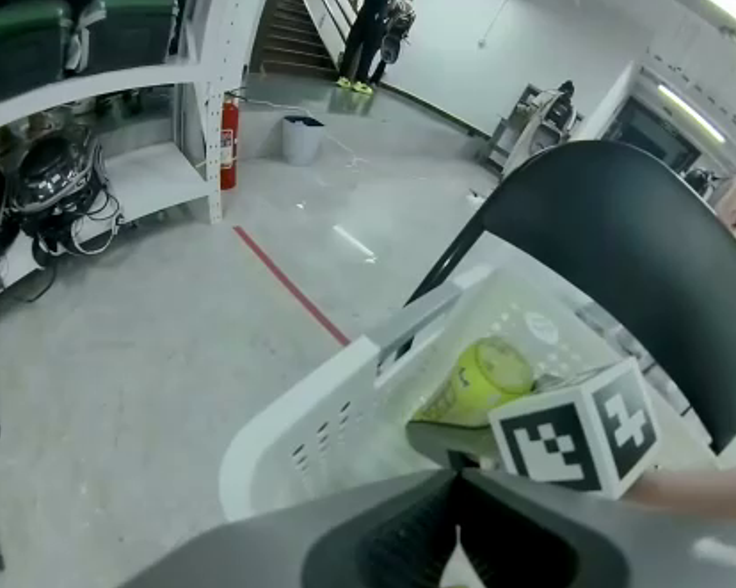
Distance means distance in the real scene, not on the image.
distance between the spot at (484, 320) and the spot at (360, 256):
100.7 cm
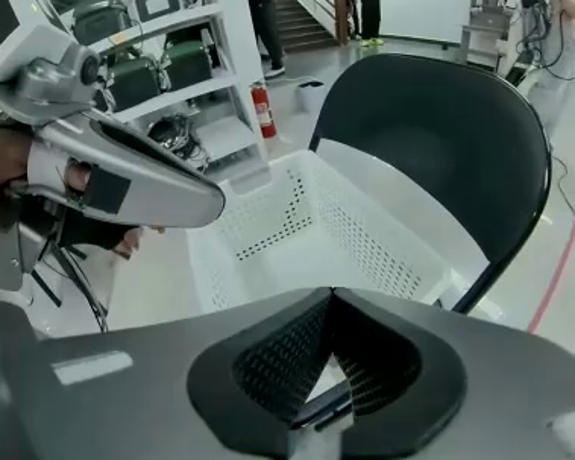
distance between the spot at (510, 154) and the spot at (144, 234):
160.4 cm
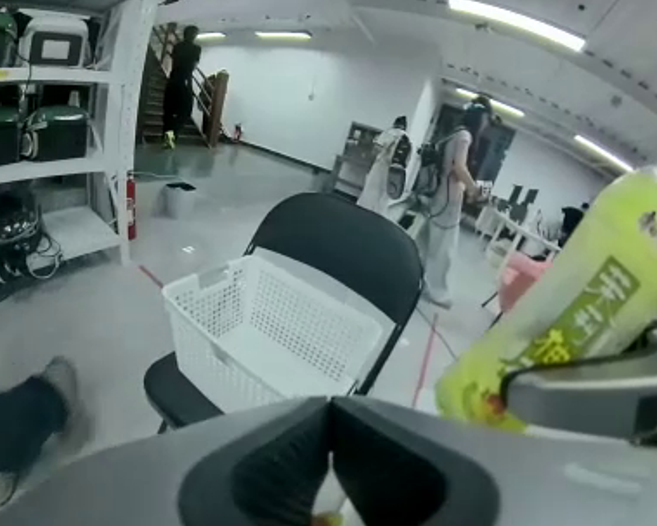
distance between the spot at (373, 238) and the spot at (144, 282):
130.2 cm
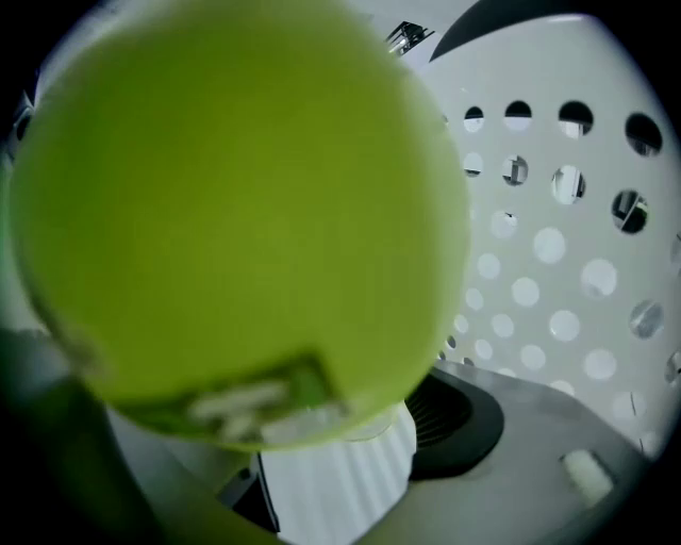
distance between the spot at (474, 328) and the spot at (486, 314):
11.0 cm
